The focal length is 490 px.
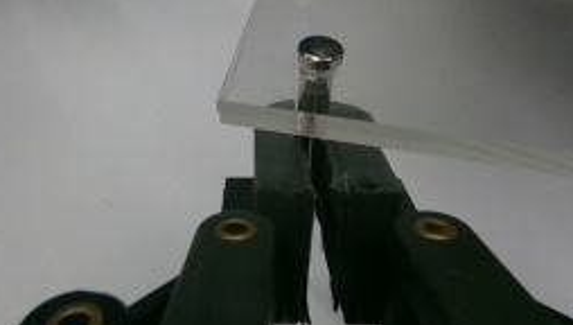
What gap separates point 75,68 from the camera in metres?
0.200

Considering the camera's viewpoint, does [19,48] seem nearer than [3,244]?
No

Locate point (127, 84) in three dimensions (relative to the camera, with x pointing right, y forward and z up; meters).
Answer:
(-0.065, 0.195, 0.032)

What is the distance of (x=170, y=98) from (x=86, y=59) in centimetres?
4.5

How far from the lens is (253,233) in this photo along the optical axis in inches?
2.70

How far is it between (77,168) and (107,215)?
2.4cm

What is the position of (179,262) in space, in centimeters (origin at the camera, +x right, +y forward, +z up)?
(-3.4, 15.5, -3.1)

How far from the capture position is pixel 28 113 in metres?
0.187

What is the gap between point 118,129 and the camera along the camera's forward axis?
0.182 metres

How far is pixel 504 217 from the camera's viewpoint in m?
0.163

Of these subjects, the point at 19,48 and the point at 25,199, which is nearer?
the point at 25,199

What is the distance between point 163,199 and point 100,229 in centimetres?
2.2

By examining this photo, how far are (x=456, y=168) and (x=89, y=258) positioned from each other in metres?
0.126

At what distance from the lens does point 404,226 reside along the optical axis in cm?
7.2

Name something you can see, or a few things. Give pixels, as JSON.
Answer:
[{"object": "panel", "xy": [468, 21]}, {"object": "pin", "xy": [319, 59]}]

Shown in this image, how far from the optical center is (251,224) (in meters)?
0.070

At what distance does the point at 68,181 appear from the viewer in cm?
17.0

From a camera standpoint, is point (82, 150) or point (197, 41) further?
point (197, 41)
